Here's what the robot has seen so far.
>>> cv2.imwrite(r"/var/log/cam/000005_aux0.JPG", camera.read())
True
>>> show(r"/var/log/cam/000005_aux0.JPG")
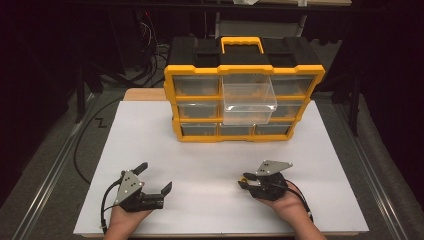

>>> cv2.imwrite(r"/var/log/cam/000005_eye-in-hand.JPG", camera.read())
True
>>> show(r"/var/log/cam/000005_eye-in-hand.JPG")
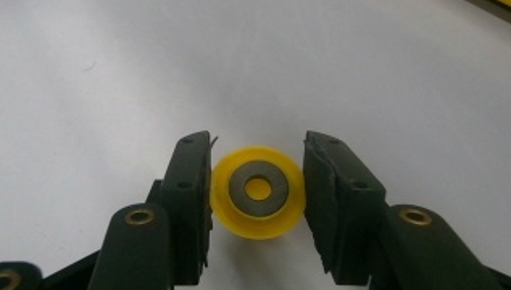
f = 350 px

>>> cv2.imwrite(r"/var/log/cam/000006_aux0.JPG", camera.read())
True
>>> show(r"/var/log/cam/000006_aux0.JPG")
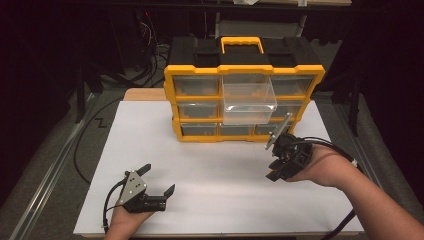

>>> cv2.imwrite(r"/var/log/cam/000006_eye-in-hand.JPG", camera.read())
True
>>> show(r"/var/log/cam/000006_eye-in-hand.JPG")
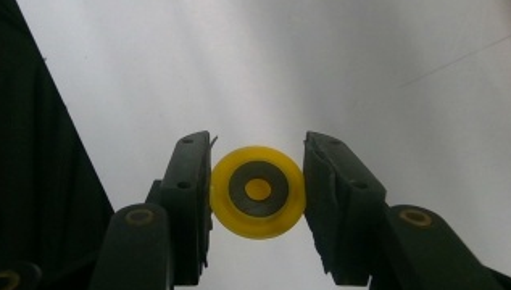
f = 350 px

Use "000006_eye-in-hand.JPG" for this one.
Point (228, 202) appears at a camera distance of 88 mm.
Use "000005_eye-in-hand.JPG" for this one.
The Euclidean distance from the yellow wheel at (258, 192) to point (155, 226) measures 32 mm.
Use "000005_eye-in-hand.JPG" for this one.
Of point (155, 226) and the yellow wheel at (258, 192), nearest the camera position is point (155, 226).
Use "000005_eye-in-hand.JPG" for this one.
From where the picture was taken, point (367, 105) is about 158 mm away.
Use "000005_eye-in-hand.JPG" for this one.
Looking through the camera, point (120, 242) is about 60 mm away.
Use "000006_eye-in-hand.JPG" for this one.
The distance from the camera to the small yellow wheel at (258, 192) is 89 mm.
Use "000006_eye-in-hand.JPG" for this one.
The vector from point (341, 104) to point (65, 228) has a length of 252 mm.
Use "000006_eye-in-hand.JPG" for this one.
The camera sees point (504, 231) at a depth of 238 mm.
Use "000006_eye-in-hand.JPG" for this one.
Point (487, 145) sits 237 mm from the camera.
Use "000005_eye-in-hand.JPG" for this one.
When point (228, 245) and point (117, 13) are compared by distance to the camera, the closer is point (228, 245).
